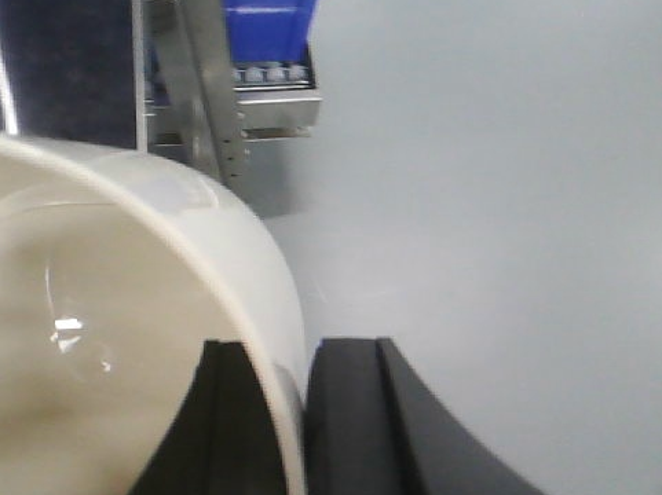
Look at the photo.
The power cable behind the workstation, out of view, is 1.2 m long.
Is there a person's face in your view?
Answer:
No, there isn't.
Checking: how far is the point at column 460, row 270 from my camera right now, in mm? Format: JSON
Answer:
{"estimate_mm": 1264}
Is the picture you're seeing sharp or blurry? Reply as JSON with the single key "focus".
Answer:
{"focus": "blurry"}
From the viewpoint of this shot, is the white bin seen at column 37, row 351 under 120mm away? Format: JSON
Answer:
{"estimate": false}
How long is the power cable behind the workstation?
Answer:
The power cable is 1.2 m long.
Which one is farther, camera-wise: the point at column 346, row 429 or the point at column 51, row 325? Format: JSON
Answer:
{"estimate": "point at column 51, row 325"}
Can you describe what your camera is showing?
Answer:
A white, rounded, open container fills the lower left close to the camera, with dark gripper-like parts at the bottom, a plain grey surface to the right, and a metal frame with something blue at the top.
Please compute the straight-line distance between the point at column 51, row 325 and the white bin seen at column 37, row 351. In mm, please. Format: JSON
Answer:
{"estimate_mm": 7}
